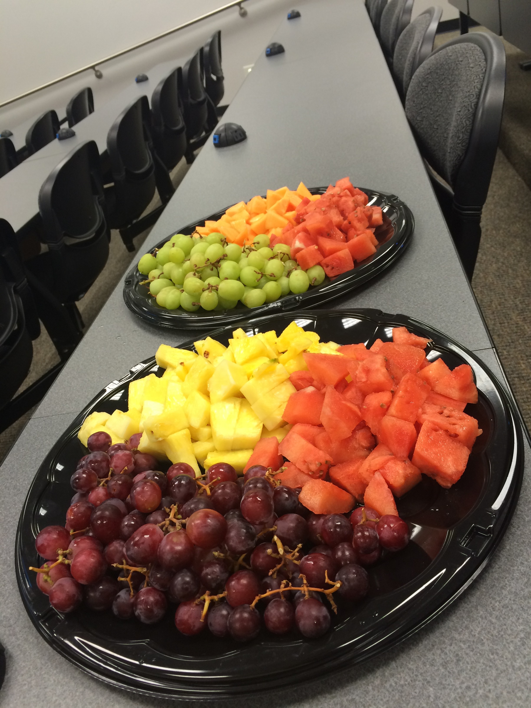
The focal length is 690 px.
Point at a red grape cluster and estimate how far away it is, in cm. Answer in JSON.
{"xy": [205, 549], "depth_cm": 51.5}
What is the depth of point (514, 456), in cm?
53.6
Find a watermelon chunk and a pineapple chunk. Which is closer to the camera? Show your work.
Watermelon chunk: at (440, 455), depth ≈ 54.4 cm
Pineapple chunk: at (224, 422), depth ≈ 62.9 cm
Compare the depths: 54.4 < 62.9
Answer: watermelon chunk
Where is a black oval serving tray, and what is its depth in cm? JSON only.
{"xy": [354, 628], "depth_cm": 47.9}
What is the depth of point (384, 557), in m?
0.520
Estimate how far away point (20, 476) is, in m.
0.711
